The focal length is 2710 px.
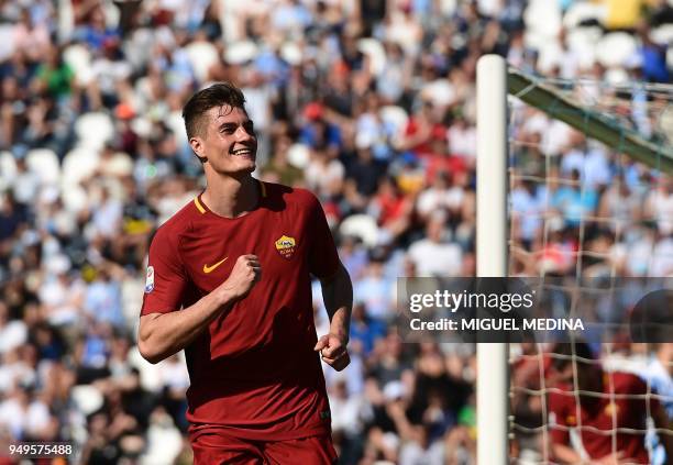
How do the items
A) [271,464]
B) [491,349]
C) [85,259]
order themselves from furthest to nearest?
1. [85,259]
2. [491,349]
3. [271,464]

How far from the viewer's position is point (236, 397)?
1056 centimetres

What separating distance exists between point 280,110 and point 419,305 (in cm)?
1332

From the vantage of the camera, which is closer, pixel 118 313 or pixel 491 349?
pixel 491 349

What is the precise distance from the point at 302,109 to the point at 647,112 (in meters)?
16.1

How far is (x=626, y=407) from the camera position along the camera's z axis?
15.3 m

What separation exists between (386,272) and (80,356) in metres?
3.14

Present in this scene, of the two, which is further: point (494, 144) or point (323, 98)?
point (323, 98)

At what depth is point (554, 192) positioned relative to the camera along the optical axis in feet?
81.0

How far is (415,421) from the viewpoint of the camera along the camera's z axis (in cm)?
2362

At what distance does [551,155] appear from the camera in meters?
23.7

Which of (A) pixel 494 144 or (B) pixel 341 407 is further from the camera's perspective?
(B) pixel 341 407

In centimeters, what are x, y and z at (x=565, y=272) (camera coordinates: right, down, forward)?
(188, 32, 2222)

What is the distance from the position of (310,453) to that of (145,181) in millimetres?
19739

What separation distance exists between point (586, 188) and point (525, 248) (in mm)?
755

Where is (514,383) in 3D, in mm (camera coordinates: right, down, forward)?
(1207, 1024, 18453)

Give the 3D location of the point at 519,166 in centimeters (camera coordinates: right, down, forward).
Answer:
(163, -59, 2414)

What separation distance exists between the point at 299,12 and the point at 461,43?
8.36 ft

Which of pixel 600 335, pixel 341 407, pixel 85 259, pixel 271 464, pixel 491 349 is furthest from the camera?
pixel 85 259

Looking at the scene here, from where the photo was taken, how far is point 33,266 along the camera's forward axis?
94.7 feet

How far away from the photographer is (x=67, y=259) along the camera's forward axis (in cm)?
2897

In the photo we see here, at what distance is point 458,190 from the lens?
2725 cm

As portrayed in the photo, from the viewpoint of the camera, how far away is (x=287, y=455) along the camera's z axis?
34.3 ft
